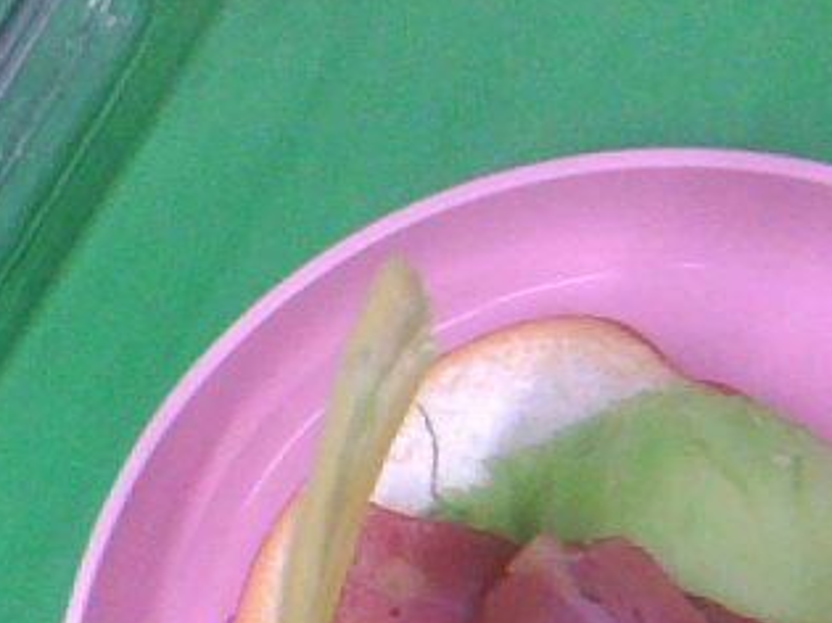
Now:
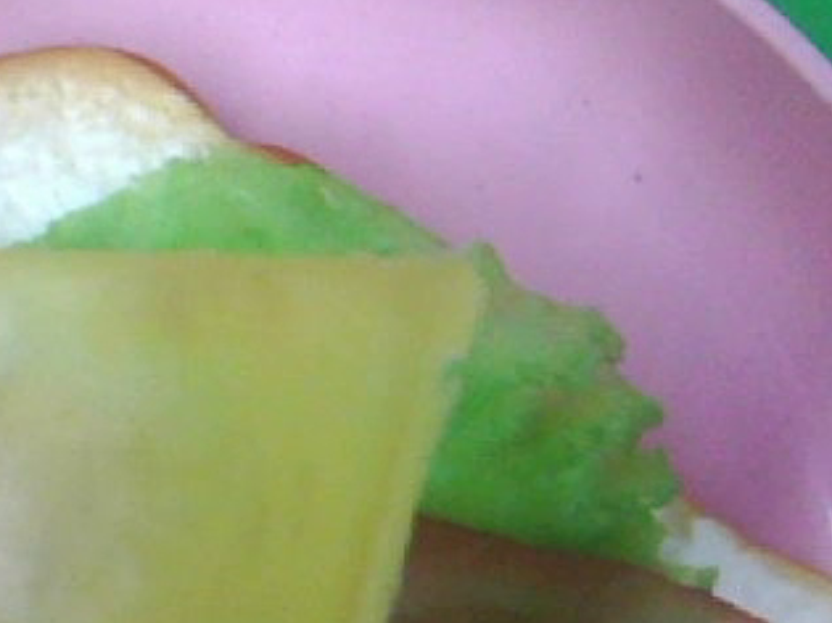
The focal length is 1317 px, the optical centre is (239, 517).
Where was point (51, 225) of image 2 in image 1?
[554, 433]
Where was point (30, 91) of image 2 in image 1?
[540, 345]
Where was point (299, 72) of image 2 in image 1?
[728, 328]
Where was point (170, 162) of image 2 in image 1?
[639, 392]
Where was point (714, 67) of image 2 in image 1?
out of view
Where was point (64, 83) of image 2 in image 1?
[563, 339]
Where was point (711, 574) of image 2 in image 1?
out of view
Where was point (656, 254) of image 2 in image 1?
out of view
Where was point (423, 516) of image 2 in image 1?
out of view
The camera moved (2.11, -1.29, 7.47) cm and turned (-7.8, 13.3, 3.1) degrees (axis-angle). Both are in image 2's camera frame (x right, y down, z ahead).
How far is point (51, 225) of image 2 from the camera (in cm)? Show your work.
Match in image 1: (554, 433)
Lens distortion: small
With the camera's turn undone = (554, 433) rotated by (7.8, -13.3, -3.1) degrees = (235, 246)
Shift in x = 235 − 51 = 184 px
Pixels from centre = 235 − 239 = -4 px
Depth = (focal length × move right − pixels from centre × move ahead) / shift = (1317 × 2.11 − (-4) × 7.47) / 184 = (2778.87 − (-29.88)) / 184 = 2808.75 / 184 = 15.3 cm
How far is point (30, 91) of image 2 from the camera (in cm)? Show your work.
Match in image 1: (540, 345)
Lens distortion: small
With the camera's turn undone = (540, 345) rotated by (7.8, -13.3, -3.1) degrees = (218, 156)
Shift in x = 218 − 30 = 188 px
Pixels from centre = 218 − 239 = -21 px
Depth = (focal length × move right − pixels from centre × move ahead) / shift = (1317 × 2.11 − (-21) × 7.47) / 188 = (2778.87 − (-156.87)) / 188 = 2935.74 / 188 = 15.6 cm
